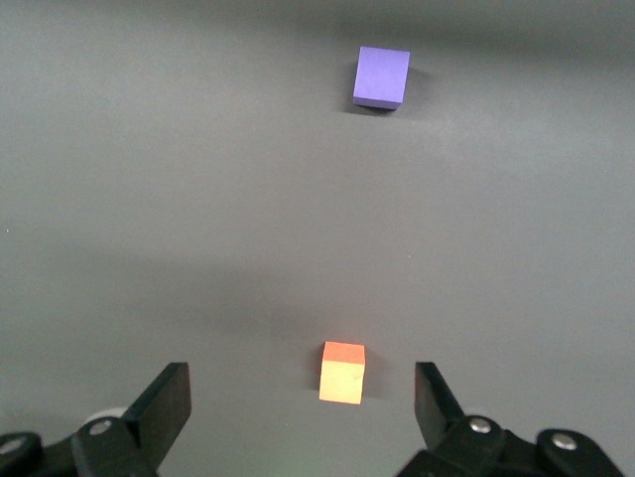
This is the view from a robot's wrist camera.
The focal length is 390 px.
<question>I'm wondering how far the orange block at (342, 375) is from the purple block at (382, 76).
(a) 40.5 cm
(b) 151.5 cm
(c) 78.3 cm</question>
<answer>(a)</answer>
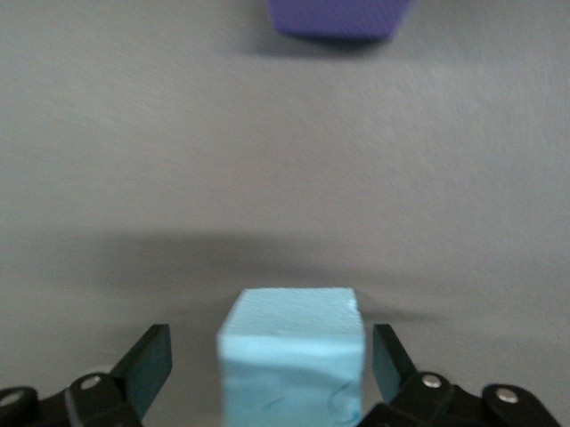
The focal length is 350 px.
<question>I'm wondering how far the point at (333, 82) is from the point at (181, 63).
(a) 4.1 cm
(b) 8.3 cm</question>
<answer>(b)</answer>
